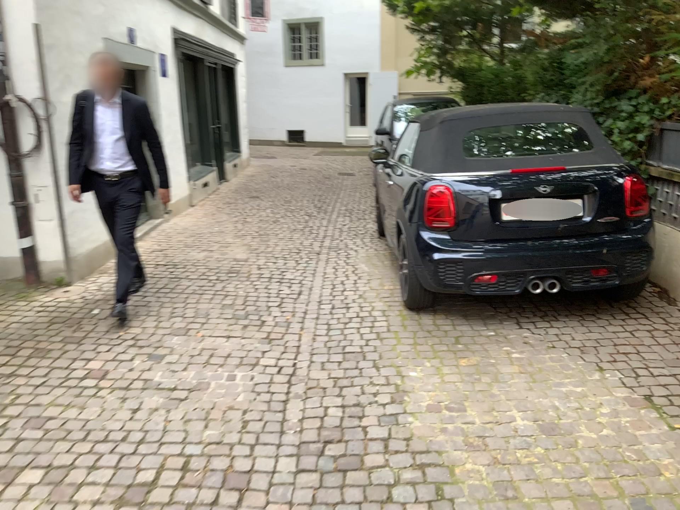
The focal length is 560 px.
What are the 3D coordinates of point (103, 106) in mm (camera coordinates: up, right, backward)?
(1009, -1563, -3826)

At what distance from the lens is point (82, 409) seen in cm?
275

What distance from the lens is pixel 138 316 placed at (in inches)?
152

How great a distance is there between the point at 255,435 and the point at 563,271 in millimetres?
2254

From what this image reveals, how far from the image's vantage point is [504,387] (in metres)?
2.85

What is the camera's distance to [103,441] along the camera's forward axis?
2.51 m

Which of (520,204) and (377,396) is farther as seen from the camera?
(520,204)

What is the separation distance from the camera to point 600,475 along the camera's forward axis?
2197mm

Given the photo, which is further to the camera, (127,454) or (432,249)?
(432,249)

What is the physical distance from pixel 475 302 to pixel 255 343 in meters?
1.53

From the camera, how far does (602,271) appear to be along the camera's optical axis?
3721 millimetres

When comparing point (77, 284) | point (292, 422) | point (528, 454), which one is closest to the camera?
point (528, 454)

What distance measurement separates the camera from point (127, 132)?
391 centimetres

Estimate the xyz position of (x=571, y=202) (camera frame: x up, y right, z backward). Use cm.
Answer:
(34, 150, -357)

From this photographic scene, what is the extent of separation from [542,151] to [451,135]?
1.92 feet

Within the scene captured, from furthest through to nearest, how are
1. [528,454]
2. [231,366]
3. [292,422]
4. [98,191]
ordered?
[98,191] → [231,366] → [292,422] → [528,454]

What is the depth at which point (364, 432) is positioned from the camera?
2533 mm

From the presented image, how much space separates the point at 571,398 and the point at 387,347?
1.05 meters

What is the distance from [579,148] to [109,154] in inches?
124

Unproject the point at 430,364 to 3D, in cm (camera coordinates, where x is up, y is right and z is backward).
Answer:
(-60, 53, -313)

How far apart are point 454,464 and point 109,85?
318 centimetres

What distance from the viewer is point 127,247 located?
4.11 metres

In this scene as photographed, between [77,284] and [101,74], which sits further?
[77,284]
